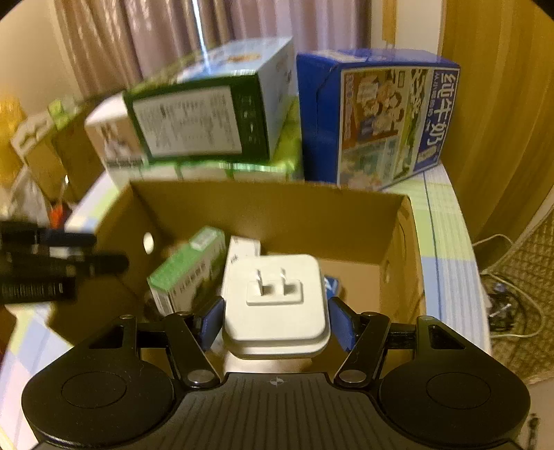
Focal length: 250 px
**What depth would a depth sensor at the camera report for the white square plastic plug-in charger at <275, 305>? In inches, please. Roughly is fine. Return JSON.**
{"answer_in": 5}

